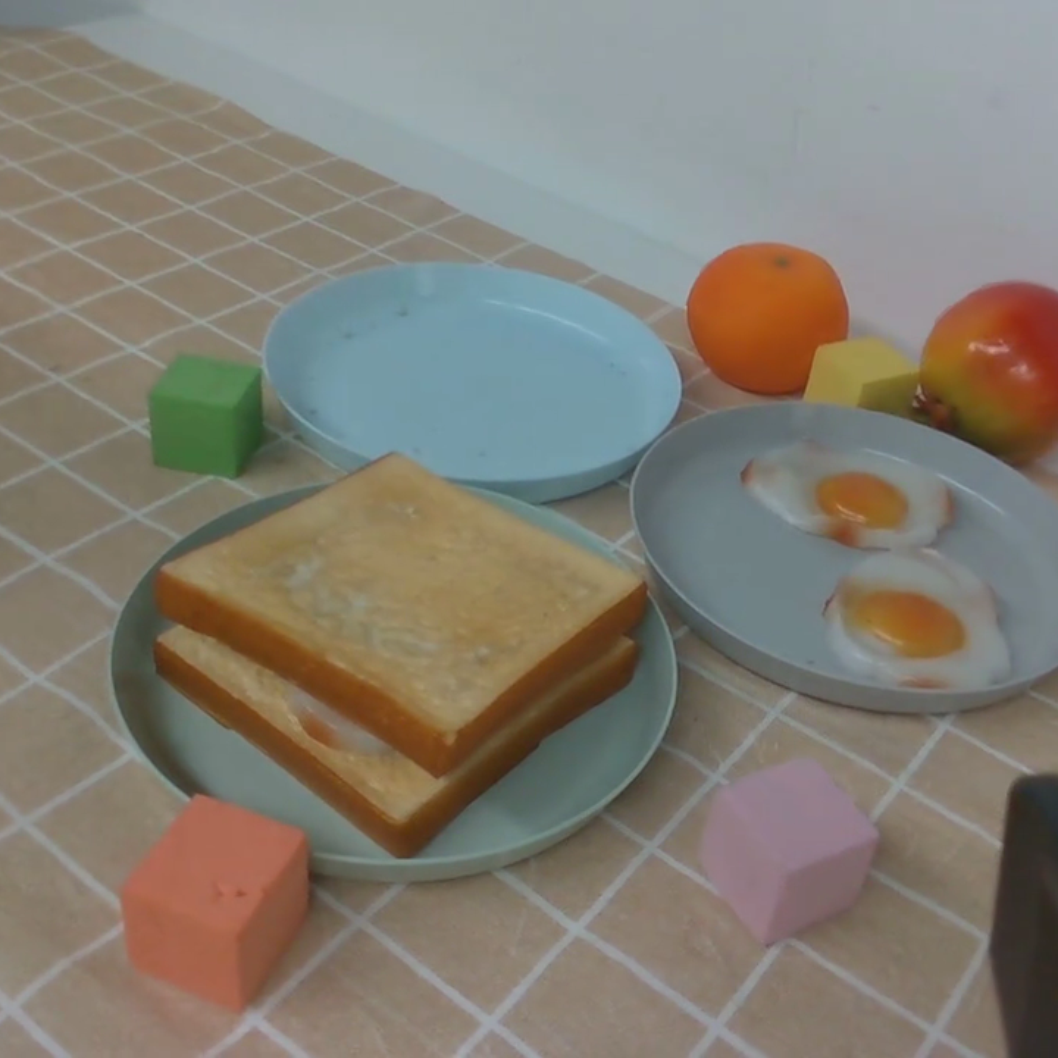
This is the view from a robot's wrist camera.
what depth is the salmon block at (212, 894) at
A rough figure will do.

About 34 cm from the camera.

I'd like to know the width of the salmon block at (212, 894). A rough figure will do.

5 cm or so.

